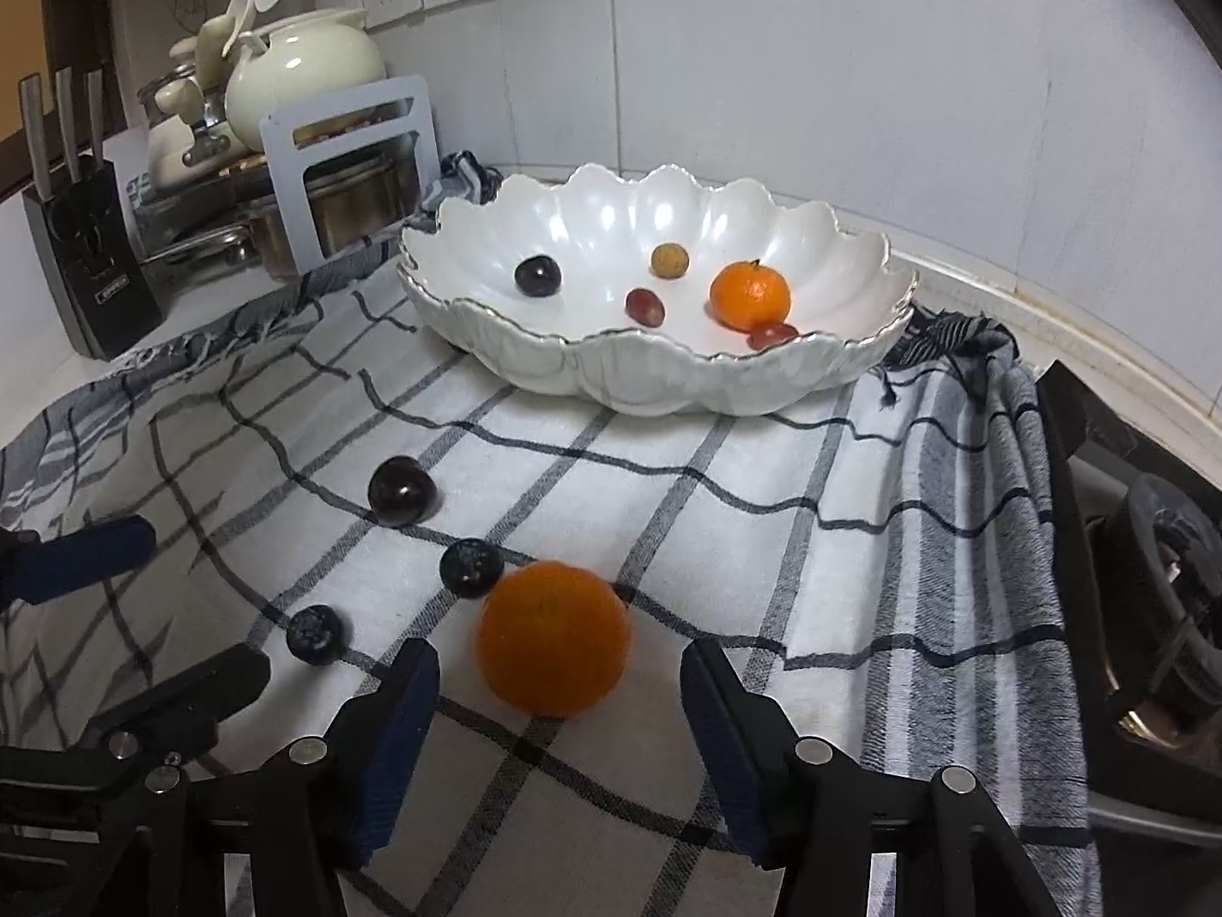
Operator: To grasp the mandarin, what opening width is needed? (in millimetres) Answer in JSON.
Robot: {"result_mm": 43}
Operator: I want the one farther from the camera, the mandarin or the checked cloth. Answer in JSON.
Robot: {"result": "checked cloth"}
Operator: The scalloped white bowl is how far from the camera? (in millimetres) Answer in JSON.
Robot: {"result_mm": 305}
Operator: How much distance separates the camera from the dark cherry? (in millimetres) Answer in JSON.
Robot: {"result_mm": 196}
